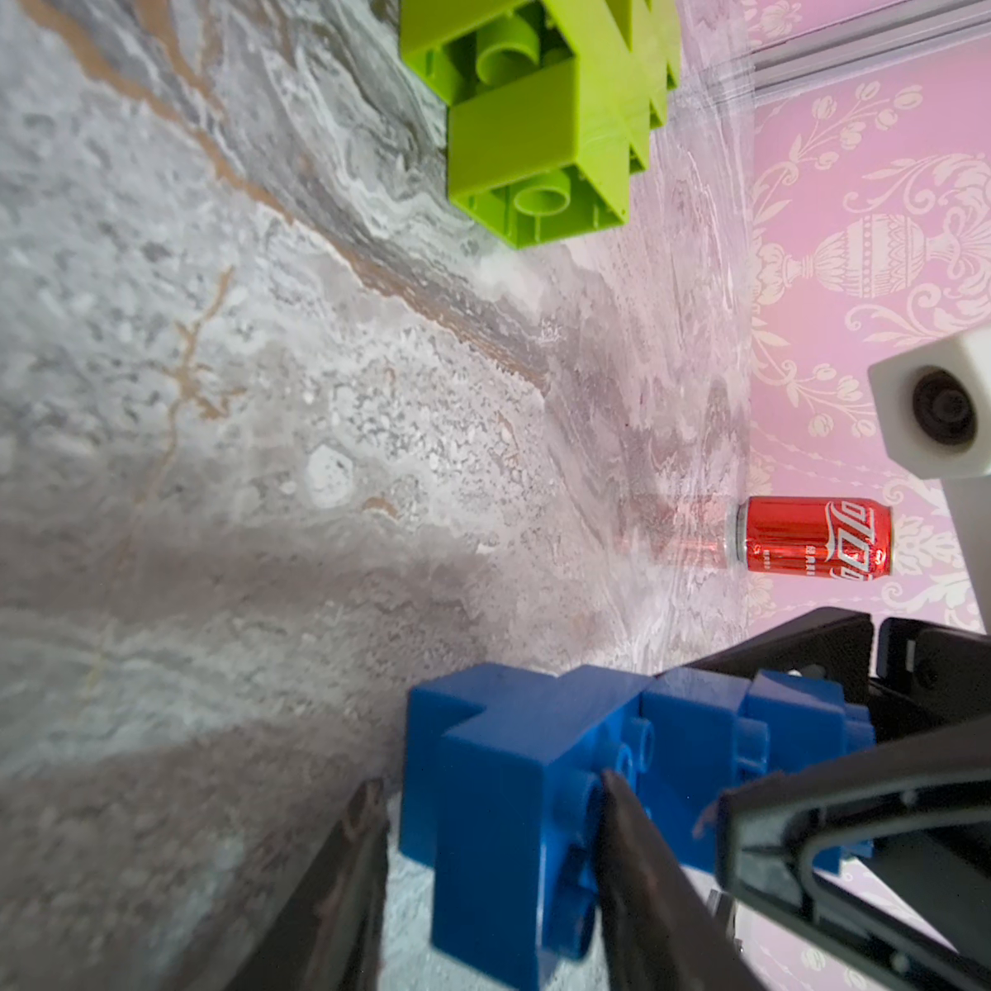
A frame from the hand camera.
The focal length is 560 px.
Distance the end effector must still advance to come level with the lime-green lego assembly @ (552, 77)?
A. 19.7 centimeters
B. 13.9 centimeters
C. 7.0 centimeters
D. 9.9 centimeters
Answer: C
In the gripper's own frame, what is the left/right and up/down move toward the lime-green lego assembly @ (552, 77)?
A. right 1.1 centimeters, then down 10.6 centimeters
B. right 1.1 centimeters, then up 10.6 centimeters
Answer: B
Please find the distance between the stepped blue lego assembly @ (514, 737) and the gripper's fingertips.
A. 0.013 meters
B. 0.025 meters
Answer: A
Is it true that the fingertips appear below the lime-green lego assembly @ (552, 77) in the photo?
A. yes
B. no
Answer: A
